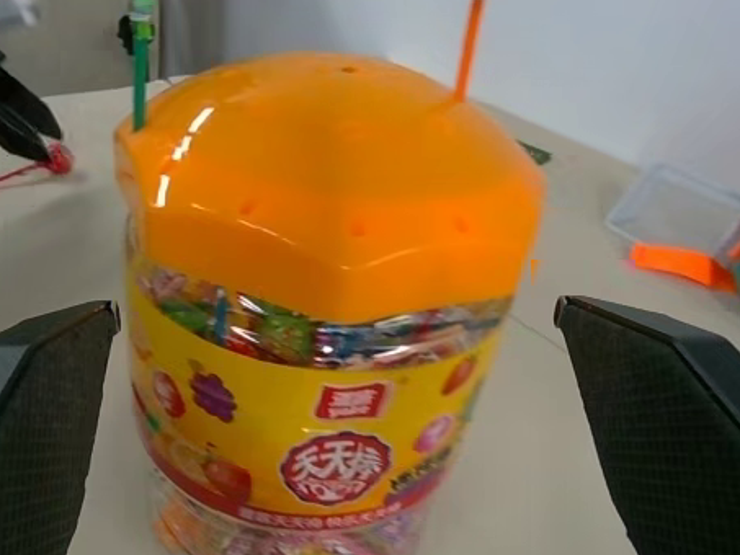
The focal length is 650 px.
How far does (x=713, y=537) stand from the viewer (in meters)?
0.069

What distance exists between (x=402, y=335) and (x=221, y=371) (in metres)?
0.056

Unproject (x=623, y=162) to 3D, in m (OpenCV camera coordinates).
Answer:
(0.303, -0.139, 0.808)

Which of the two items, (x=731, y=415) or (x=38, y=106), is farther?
(x=38, y=106)

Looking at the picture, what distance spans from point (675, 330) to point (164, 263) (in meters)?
0.137

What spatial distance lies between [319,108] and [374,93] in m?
0.021

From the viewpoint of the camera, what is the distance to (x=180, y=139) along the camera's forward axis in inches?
7.29

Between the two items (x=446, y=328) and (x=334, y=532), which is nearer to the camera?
(x=446, y=328)

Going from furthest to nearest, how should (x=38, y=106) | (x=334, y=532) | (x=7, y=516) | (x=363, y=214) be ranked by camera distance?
(x=38, y=106) → (x=334, y=532) → (x=363, y=214) → (x=7, y=516)

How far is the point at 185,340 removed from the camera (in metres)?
0.193

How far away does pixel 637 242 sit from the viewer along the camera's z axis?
61.4 cm

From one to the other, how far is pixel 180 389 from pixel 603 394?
0.148m

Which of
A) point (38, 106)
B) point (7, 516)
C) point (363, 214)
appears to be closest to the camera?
point (7, 516)

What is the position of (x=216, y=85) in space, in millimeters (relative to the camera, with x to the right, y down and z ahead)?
(-49, -62, 206)

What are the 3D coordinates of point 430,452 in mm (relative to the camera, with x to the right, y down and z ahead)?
(21, 61, 227)

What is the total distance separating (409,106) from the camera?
0.199 metres

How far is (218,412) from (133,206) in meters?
0.069

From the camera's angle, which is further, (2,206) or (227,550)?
(2,206)

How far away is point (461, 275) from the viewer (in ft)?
0.581

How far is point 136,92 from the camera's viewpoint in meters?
0.193

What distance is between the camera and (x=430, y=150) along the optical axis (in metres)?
0.185

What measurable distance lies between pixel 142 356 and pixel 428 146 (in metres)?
0.119

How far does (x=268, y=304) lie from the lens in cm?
17.4
